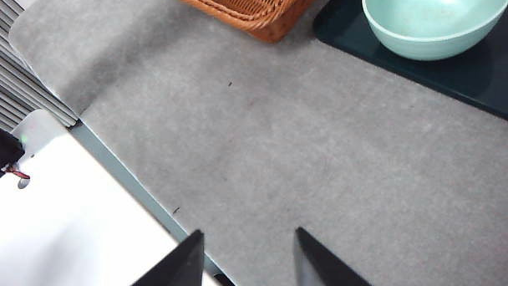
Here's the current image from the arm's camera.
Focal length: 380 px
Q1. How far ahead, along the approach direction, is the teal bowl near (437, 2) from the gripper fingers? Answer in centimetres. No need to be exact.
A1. About 30 cm.

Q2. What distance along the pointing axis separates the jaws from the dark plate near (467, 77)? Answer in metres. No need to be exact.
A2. About 0.23 m.

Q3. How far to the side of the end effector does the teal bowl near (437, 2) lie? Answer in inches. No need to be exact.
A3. 7 in to the right.

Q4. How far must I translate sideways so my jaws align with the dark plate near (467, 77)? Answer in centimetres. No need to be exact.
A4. 20 cm to the right.

